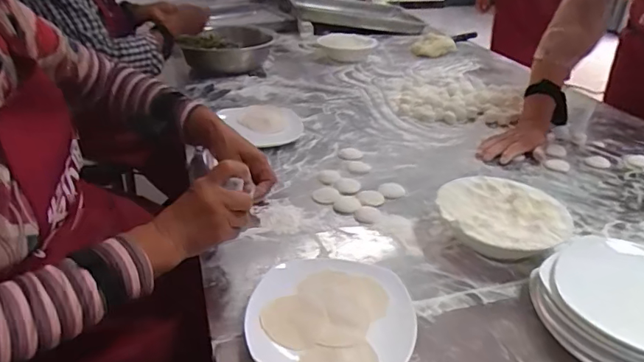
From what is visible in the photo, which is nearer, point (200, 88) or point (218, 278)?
point (218, 278)

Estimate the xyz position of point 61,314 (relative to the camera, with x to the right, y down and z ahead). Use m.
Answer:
(-0.254, 0.130, 0.487)

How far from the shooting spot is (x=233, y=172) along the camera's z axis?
60.2 centimetres

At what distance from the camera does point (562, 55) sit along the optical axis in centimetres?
103.2

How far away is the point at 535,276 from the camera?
0.611 meters

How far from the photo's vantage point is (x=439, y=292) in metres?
0.618

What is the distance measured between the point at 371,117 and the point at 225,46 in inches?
17.25

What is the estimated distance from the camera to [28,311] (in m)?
0.480

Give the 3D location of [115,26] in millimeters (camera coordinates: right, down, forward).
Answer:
(-533, -397, 1289)

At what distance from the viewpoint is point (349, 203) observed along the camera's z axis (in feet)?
2.575

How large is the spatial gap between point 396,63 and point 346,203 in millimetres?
872

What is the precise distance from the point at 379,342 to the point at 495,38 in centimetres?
213.8

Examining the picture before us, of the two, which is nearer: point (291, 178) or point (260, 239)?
point (260, 239)

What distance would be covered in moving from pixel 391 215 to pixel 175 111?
14.49 inches

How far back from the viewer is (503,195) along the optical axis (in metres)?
0.717

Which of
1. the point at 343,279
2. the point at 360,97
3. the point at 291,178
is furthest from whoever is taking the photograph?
the point at 360,97

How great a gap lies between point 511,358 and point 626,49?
3.718ft

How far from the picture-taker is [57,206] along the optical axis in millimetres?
588

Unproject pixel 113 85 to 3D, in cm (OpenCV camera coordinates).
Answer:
(-33.3, -15.3, 80.0)

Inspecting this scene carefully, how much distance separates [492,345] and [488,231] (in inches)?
5.95

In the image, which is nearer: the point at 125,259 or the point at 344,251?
the point at 125,259

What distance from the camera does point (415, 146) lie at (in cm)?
97.8

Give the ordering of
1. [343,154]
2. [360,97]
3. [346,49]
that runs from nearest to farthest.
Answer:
[343,154], [360,97], [346,49]
